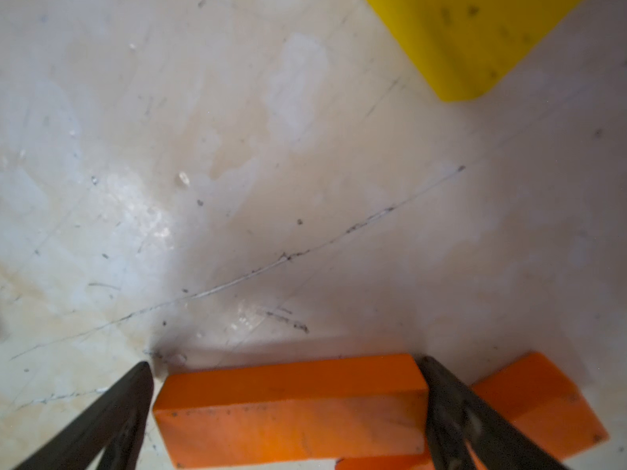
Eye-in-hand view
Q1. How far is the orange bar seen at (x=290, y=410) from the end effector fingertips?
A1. 12 millimetres

